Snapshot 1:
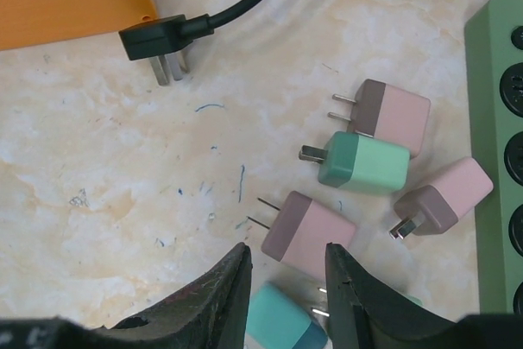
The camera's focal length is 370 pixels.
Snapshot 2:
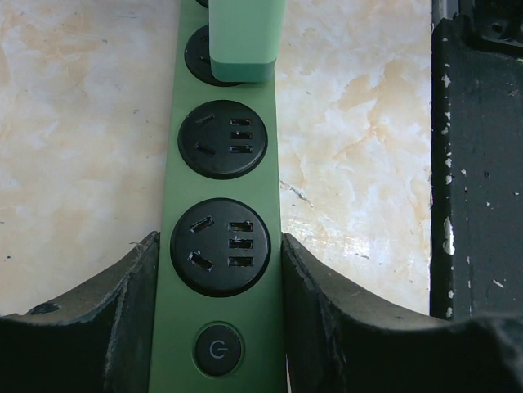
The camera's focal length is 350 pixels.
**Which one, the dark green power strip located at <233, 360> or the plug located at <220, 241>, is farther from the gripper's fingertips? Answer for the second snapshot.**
dark green power strip

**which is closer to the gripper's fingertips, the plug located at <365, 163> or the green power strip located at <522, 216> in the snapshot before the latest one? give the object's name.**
plug

